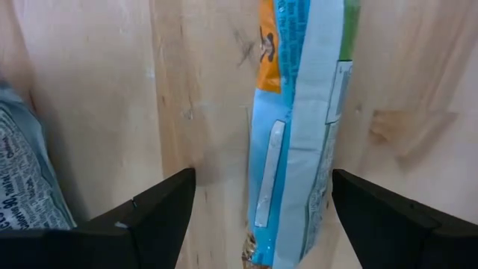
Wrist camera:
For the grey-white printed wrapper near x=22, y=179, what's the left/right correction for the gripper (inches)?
Probably 3.9 in left.
